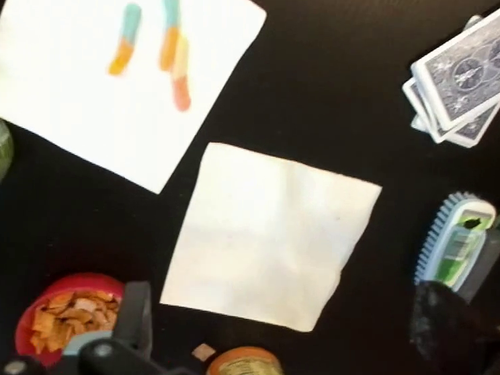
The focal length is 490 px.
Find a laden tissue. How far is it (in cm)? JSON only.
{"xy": [115, 115], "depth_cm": 39.6}
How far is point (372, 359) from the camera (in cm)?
55.3
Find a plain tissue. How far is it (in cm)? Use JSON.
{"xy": [270, 237], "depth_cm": 46.4}
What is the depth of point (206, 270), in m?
0.477
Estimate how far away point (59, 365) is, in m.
0.116
